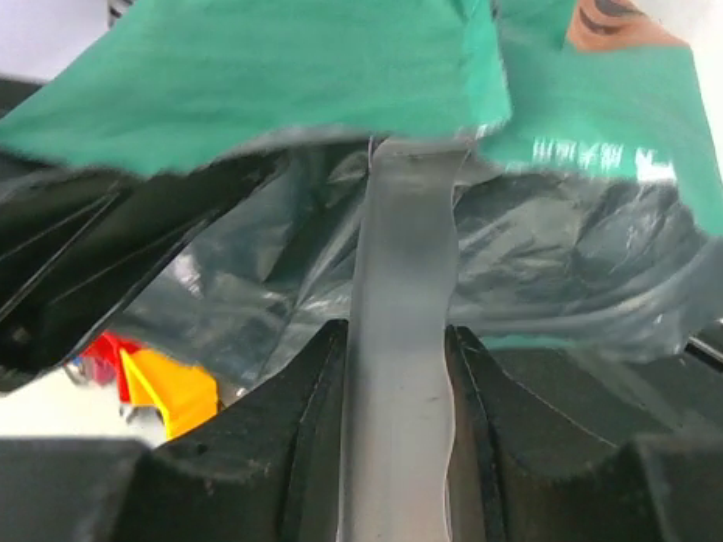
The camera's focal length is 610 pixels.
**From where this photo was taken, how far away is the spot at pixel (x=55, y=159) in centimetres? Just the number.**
11.3

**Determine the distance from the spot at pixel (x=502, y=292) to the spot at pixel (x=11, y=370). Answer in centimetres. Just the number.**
11.5

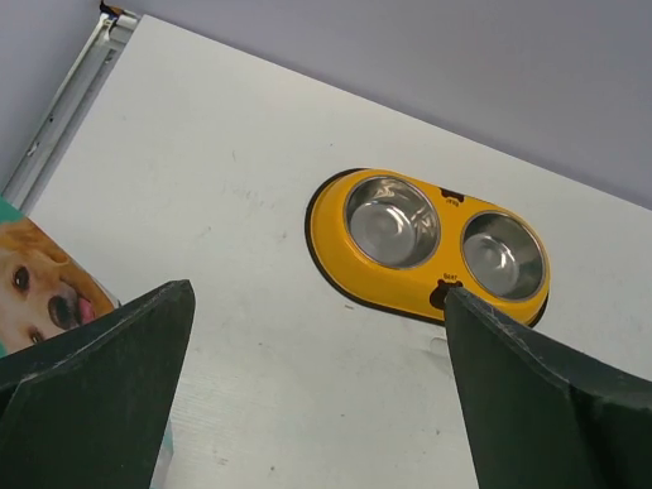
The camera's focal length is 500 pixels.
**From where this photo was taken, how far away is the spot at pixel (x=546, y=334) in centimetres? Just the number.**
71.1

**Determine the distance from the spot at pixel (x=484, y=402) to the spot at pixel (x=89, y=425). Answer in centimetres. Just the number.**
8.0

